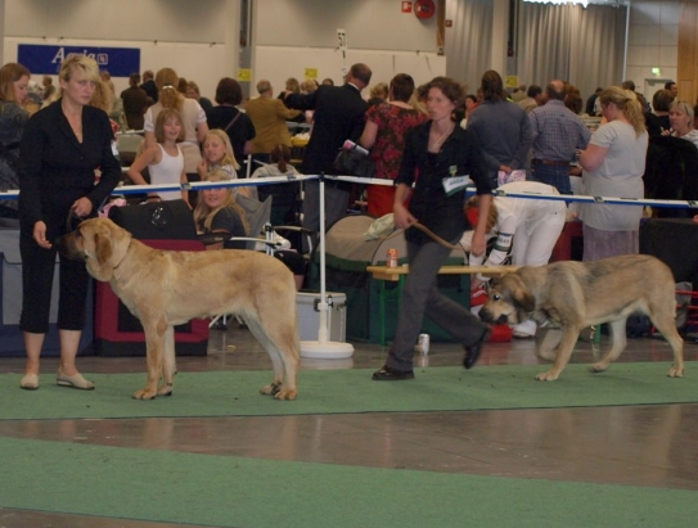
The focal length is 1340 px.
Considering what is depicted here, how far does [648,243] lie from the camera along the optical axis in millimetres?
10382

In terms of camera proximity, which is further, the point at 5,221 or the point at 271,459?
the point at 5,221

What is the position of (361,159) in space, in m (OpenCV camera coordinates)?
(0.09, -0.77, 9.93)

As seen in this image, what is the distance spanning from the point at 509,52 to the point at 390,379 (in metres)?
18.9

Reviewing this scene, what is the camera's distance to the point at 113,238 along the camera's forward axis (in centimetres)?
685

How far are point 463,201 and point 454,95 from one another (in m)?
0.61

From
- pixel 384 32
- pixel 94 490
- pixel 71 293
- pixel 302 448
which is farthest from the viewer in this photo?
pixel 384 32

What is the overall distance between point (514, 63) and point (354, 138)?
53.7 feet

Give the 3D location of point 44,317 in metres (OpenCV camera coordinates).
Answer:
(-1.59, 0.28, 7.03)

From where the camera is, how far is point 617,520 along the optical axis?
486cm

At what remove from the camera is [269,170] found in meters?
12.0

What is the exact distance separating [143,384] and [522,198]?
11.0ft

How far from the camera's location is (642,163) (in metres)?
10.0

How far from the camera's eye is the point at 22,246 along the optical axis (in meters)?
6.93

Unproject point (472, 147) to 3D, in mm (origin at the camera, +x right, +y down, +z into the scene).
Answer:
(700, -664, 7626)

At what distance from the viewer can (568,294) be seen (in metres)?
8.08

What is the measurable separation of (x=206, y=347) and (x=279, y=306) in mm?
1759

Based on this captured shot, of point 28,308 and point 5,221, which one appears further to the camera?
point 5,221

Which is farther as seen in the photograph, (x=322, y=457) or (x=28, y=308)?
(x=28, y=308)

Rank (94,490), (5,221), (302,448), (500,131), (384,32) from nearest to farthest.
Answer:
1. (94,490)
2. (302,448)
3. (5,221)
4. (500,131)
5. (384,32)

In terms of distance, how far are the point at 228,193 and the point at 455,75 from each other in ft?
70.3

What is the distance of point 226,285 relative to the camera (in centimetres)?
696

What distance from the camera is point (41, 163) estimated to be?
6860 mm
